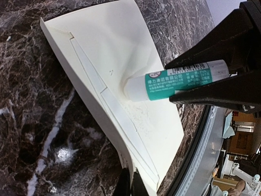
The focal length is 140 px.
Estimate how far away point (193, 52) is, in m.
0.087
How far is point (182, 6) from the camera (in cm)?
22.1
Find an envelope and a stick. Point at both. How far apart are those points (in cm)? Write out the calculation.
Envelope: at (118, 49), depth ≈ 11.9 cm
Stick: at (176, 80), depth ≈ 9.7 cm
Gap in the image plane ≈ 5.3 cm
Depth gap = 11.9 − 9.7 = 2.2 cm
Distance = √(gap in the image plane² + depth gap²) = √(5.3² + 2.2²) = 5.7 cm
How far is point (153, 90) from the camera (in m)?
0.105
